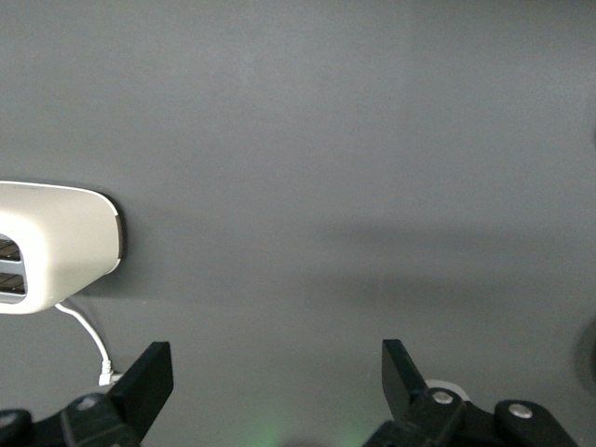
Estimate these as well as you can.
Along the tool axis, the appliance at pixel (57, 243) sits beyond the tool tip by 0.258 metres.
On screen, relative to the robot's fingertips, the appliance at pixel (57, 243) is higher.
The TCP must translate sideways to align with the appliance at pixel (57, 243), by 0.276 metres to the left.
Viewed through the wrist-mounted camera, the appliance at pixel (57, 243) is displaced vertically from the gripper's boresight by 0.021 metres up.
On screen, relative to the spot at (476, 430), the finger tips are higher.
